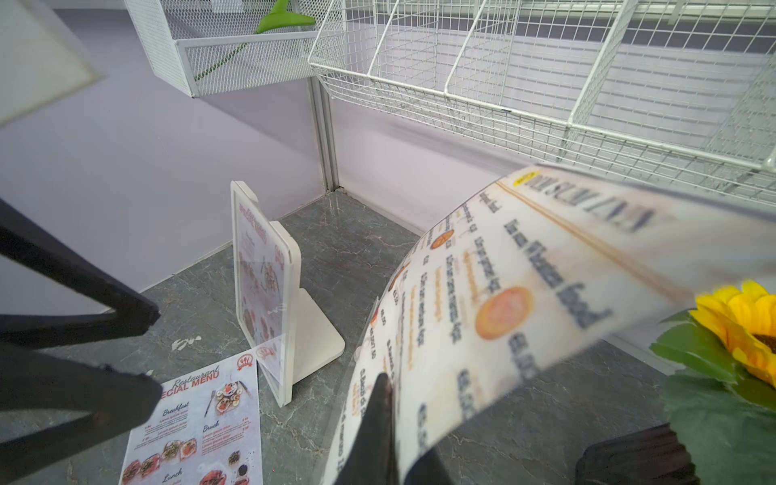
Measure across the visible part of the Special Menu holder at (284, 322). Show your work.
Physical size ≈ 22.8 cm
Edges: (231, 208), (311, 373)
Size in the image = sqrt((311 - 231)^2 + (373 - 208)^2) = 183 px
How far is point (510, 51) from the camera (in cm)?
35.5
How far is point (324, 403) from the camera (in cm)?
34.5
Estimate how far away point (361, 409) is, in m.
0.089
